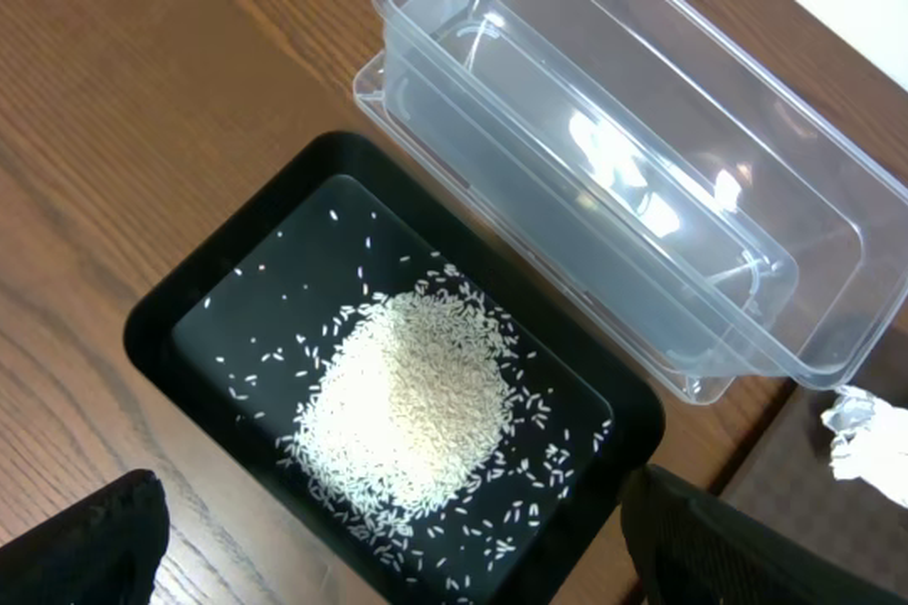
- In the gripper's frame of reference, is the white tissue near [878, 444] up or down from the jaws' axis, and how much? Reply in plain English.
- Move the gripper 15.7 cm down.
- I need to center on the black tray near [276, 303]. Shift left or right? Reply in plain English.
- Left, judging by the image.
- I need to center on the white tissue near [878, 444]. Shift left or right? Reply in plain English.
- Right, judging by the image.
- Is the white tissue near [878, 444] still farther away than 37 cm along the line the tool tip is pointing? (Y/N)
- N
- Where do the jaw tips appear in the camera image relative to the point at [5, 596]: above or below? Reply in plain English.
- In the camera image, the jaw tips are above the point at [5, 596].
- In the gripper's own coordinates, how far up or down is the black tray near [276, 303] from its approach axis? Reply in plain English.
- The gripper should go 7.8 cm down.
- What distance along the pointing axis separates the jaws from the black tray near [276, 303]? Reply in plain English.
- 23.6 cm forward.
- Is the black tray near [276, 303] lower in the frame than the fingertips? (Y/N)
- N.
